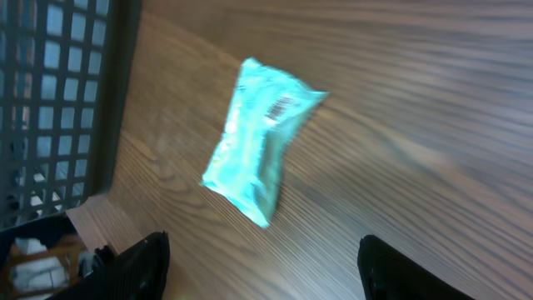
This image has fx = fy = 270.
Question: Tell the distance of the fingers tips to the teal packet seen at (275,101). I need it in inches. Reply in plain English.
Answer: The gap between the jaw tips and the teal packet seen at (275,101) is about 5.7 in.

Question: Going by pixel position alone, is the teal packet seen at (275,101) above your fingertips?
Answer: Yes.

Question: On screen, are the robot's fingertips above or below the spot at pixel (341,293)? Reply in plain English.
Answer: The robot's fingertips appear above the spot at pixel (341,293) in the photo.

